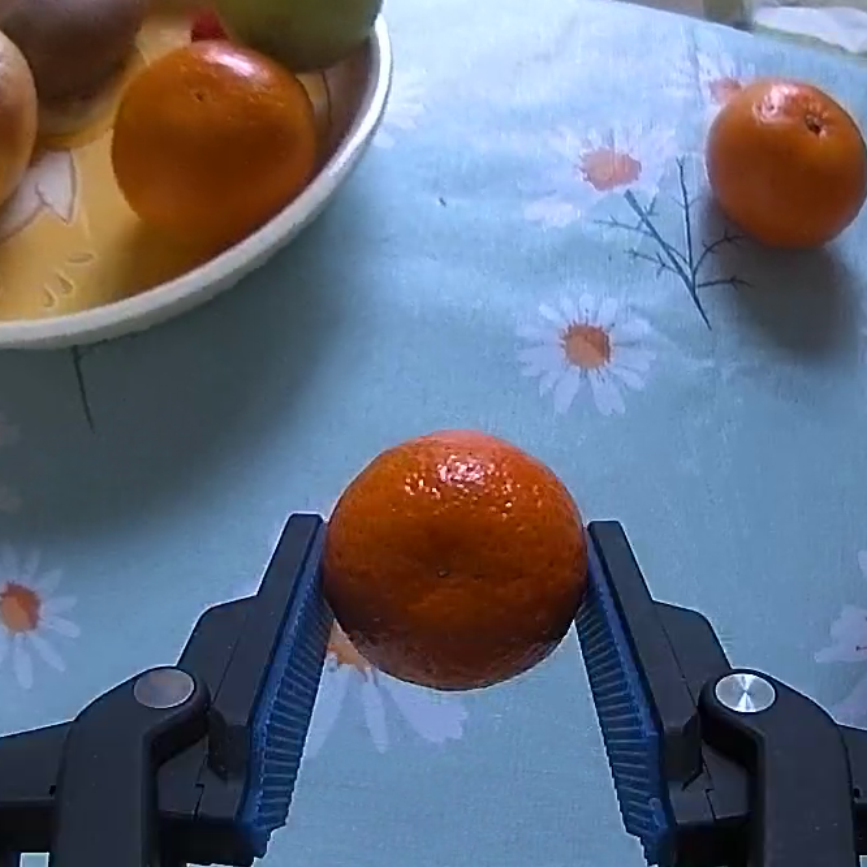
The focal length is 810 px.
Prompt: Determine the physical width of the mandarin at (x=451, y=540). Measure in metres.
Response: roughly 0.034 metres

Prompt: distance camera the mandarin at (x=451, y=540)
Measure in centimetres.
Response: It's roughly 9.6 centimetres from the lens.

